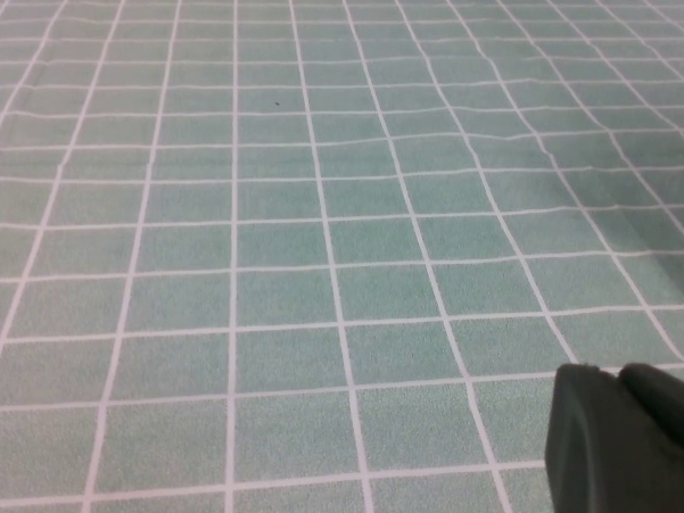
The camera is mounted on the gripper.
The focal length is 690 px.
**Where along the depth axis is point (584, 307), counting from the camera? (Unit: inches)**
12.5 inches

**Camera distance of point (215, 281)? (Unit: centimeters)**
32.1 centimeters

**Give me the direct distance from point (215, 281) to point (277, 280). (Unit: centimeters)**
2.8 centimeters

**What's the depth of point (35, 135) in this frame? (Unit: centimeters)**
41.4 centimeters

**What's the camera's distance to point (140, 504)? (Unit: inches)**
9.1 inches

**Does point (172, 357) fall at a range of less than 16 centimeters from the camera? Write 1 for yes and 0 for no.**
0

